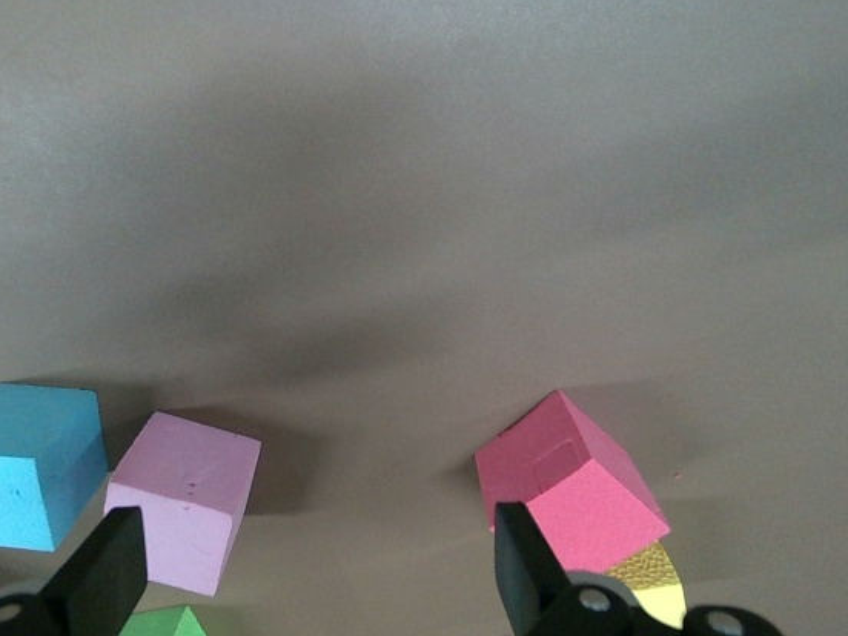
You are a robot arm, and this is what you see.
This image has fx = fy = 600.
the mauve-pink block left-right relation to gripper - left
the mauve-pink block ahead of fingertips along the tool axis - 12cm
